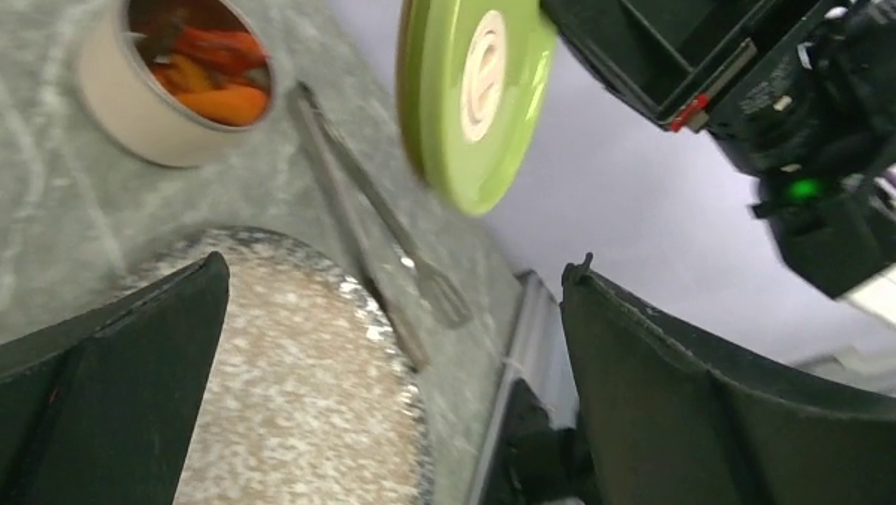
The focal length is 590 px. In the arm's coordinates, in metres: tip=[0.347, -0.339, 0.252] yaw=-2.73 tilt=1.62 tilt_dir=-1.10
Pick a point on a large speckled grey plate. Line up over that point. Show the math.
Large speckled grey plate: pixel (309, 457)
Spot straight below the gripper: (22, 468)
Gap right in the picture ~ 0.159 m
Gap up in the picture ~ 0.050 m
Picture right, in the arm's axes = (cos(yaw), sin(yaw)) = (cos(-2.73), sin(-2.73)) = (-0.916, -0.400)
Picture up, in the arm's axes = (-sin(yaw), cos(yaw)) = (0.400, -0.916)
Move = gap right * picture right + gap up * picture up = 0.159 * (-0.916, -0.400) + 0.050 * (0.400, -0.916) = (-0.126, -0.109) m
Target = tip + move = (0.347, -0.339) + (-0.126, -0.109) = (0.221, -0.448) m
Distance to move = sqrt((-0.126)**2 + (-0.109)**2) = 0.167 m
Lined up before the move (within 0.02 m)? 0.167 >= 0.02, so no
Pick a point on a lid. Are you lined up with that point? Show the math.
Lid: pixel (480, 36)
Spot straight below the gripper: (22, 468)
Gap right in the picture ~ -0.005 m (as if seen from straight overhead; perspective puts the point's pixel right of the landing spot)
Gap up in the picture ~ 0.069 m
Picture right, in the arm's axes = (cos(yaw), sin(yaw)) = (cos(-2.73), sin(-2.73)) = (-0.916, -0.400)
Picture up, in the arm's axes = (-sin(yaw), cos(yaw)) = (0.400, -0.916)
Move = gap right * picture right + gap up * picture up = -0.005 * (-0.916, -0.400) + 0.069 * (0.400, -0.916) = (0.032, -0.061) m
Target = tip + move = (0.347, -0.339) + (0.032, -0.061) = (0.379, -0.400) m
Distance to move = sqrt(0.032**2 + (-0.061)**2) = 0.069 m
Lined up (within 0.02 m)? 0.069 >= 0.02, so no
